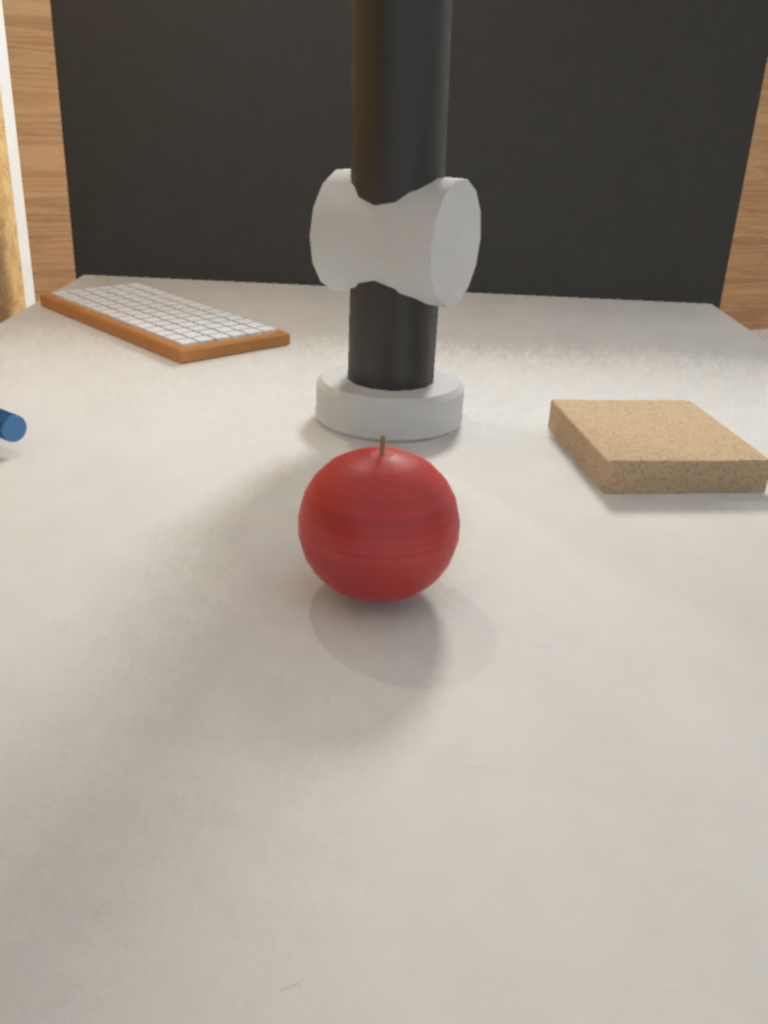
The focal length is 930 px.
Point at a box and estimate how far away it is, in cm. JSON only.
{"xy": [656, 447], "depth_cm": 65.3}
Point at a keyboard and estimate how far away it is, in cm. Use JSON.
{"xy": [164, 322], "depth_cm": 95.9}
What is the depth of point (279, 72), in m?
1.152
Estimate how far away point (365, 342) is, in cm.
70.5
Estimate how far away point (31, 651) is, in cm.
43.2
